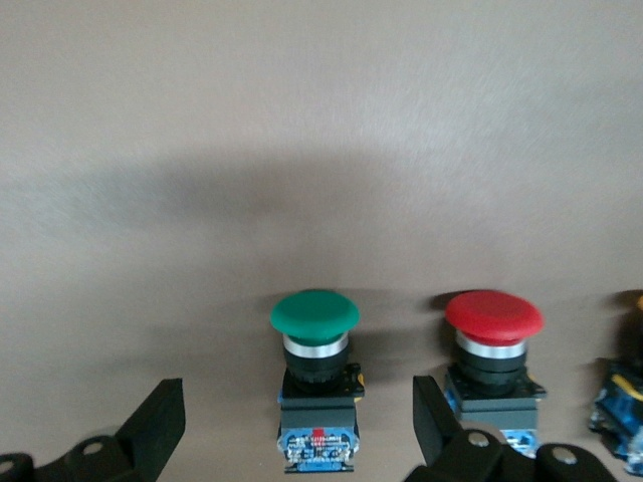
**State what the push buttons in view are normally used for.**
Controlling machines or electrical equipment

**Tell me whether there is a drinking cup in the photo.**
No, there is no drinking cup in view.

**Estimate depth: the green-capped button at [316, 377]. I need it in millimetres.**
Roughly 169 millimeters from the viewpoint.

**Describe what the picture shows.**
A green mushroom-head push button and a red one sit on a plain pale surface, with part of another blue-and-black component at the right edge and black gripper fingers at the bottom.

